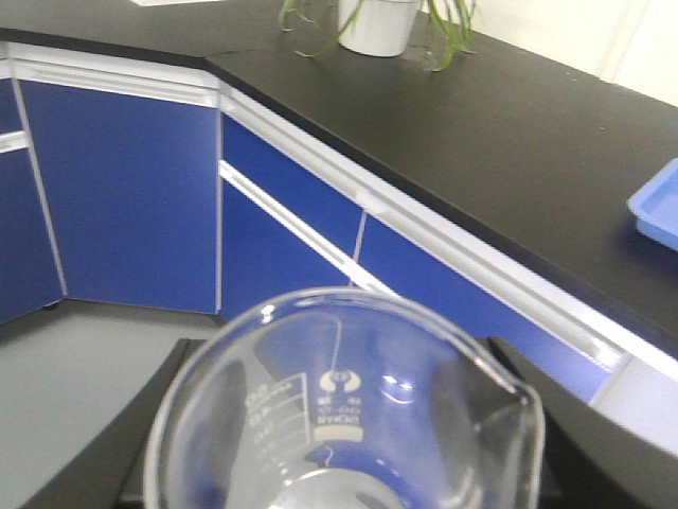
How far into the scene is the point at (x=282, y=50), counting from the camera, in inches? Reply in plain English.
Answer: The z-distance from the camera to the point at (x=282, y=50) is 41.5 inches.
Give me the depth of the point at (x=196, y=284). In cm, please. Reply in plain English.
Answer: The camera sees the point at (x=196, y=284) at a depth of 131.6 centimetres.
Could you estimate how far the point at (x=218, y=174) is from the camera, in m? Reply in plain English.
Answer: The point at (x=218, y=174) appears at a camera distance of 1.126 metres.
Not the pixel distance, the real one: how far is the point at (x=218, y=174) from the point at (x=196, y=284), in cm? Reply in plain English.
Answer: The distance of the point at (x=218, y=174) from the point at (x=196, y=284) is about 33.0 centimetres.
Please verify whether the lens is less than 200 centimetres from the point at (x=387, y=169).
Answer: yep
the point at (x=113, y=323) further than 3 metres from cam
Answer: nope
